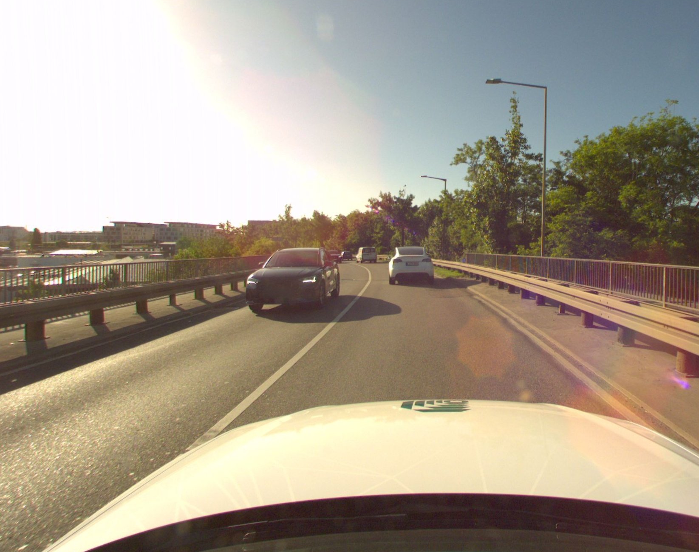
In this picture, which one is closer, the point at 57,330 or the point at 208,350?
the point at 208,350

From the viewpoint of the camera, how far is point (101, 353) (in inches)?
289

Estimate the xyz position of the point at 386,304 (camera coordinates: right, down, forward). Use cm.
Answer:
(105, 75, 1116)

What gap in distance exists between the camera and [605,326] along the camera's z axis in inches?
249

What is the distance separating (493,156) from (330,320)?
19.5 metres

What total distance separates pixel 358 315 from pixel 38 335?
17.8ft

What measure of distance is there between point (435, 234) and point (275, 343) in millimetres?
46429

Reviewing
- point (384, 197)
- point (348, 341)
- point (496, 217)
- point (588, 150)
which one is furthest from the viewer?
point (384, 197)

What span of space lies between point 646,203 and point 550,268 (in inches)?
248

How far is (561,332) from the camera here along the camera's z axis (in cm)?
623

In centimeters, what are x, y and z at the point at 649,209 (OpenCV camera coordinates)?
(1393, -297, 1672)

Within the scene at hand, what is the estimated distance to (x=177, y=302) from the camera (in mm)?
12335

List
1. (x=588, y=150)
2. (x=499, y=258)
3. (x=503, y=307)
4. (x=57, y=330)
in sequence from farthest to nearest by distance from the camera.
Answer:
1. (x=499, y=258)
2. (x=588, y=150)
3. (x=503, y=307)
4. (x=57, y=330)

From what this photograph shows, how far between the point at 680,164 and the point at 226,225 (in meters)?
66.4

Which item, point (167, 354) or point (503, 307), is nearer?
point (167, 354)

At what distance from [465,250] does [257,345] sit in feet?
97.5

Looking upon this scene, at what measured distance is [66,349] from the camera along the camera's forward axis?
24.4 feet

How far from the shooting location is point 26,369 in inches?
255

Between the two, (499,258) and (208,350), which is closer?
(208,350)

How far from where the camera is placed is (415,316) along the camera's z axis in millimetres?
8882

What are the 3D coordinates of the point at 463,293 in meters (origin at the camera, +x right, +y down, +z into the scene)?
(3.67, 0.57, 12.74)

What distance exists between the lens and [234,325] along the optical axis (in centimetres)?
897

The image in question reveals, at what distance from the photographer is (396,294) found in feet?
44.3
